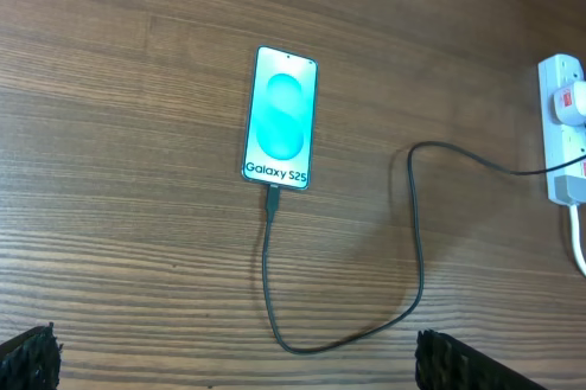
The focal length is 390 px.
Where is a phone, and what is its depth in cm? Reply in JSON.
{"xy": [285, 78], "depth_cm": 40.0}
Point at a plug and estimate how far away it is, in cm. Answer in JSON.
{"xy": [585, 107], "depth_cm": 47.2}
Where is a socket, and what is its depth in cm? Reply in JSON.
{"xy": [567, 138], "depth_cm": 49.9}
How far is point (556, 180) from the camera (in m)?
0.499
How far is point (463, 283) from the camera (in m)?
0.440
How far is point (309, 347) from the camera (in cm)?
37.2
